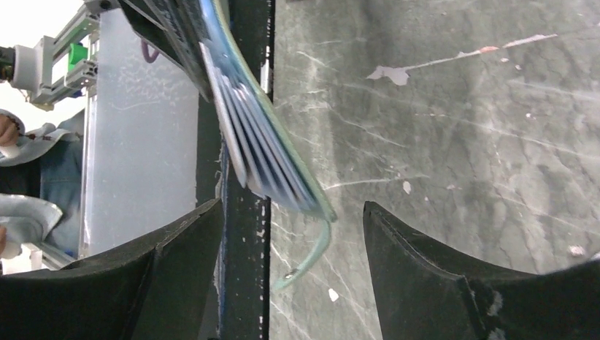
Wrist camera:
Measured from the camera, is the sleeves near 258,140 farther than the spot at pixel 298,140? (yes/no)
no

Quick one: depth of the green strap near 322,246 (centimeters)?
26.4 cm, roughly.

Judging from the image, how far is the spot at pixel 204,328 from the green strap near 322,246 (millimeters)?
Approximately 198 mm.

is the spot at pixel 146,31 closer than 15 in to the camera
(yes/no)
yes

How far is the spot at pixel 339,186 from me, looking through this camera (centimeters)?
Its depth is about 25.6 cm.

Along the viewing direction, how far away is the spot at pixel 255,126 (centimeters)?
It's 12.2 cm away.

